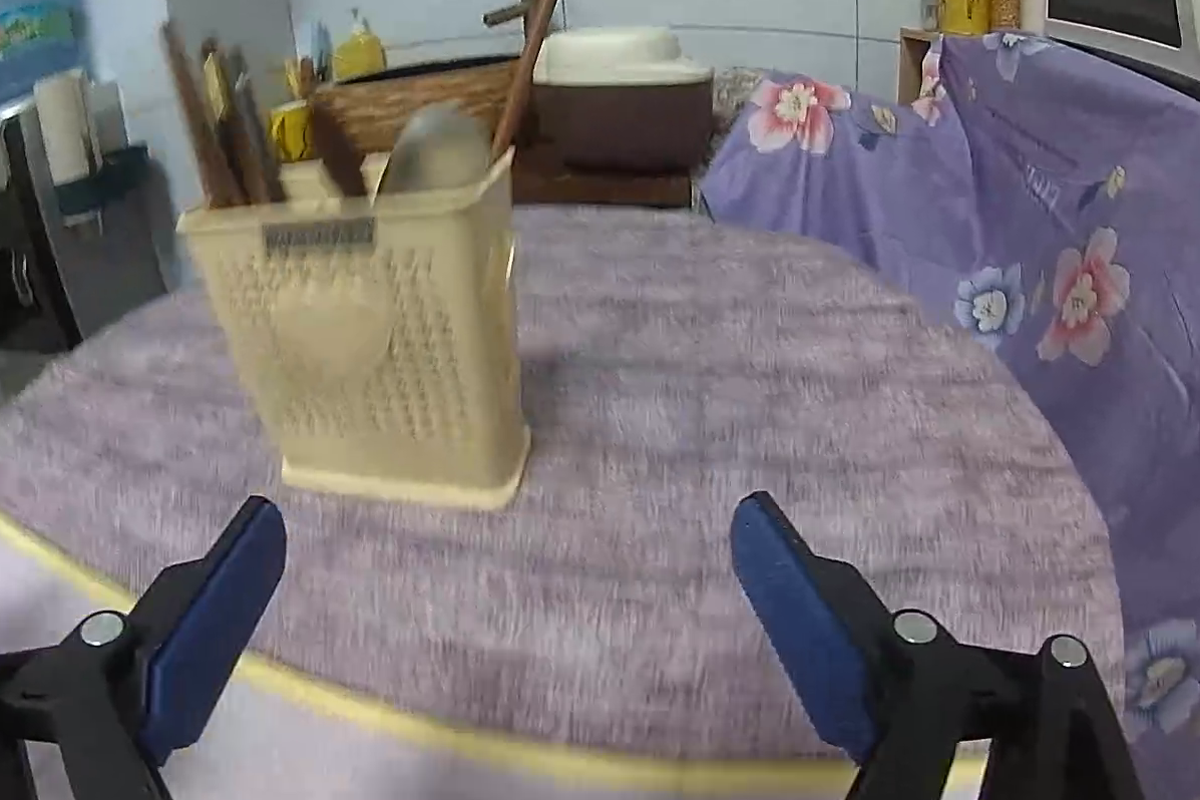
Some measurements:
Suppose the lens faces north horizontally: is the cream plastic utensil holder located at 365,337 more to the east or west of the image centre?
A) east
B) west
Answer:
B
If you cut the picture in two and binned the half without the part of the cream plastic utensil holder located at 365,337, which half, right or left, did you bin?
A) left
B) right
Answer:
B
